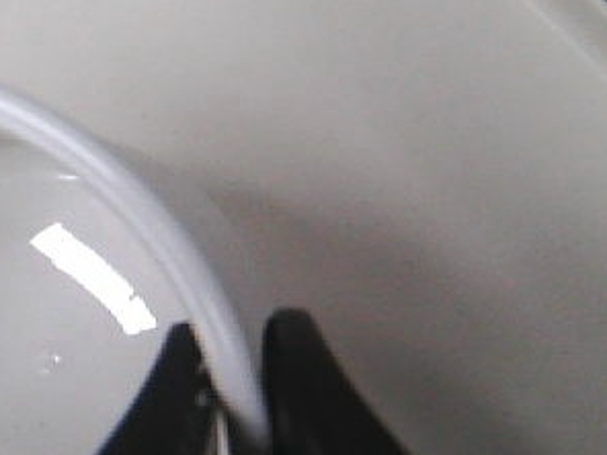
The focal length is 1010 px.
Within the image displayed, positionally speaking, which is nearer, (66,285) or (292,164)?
(66,285)

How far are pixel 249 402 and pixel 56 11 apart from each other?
166 mm

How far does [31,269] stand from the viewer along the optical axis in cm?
17.3

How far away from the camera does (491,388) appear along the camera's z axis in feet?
0.804

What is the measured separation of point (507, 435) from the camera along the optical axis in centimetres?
24.5

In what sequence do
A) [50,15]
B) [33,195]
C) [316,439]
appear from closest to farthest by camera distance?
[316,439] < [33,195] < [50,15]

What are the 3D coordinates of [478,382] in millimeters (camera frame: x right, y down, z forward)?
(41, 36, 245)

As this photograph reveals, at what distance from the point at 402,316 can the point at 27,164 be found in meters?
0.107

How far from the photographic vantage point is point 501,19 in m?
0.250

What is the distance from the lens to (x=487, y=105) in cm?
24.9

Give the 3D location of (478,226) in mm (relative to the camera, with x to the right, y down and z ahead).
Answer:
(42, -1, 247)

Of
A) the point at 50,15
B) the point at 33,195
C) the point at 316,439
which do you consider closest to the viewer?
the point at 316,439

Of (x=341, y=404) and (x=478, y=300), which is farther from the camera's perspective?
(x=478, y=300)

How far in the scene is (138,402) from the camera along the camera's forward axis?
94mm

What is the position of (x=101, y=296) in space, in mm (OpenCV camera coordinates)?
(-35, 12, 174)

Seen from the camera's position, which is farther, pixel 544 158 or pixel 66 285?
pixel 544 158

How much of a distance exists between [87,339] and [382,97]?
4.11 inches

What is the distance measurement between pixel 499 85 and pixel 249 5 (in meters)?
0.064

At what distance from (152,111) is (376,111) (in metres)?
0.054

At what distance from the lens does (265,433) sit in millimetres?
98

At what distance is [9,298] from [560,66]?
147 mm

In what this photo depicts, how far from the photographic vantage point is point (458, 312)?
0.245m

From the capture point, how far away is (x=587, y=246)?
0.249 meters
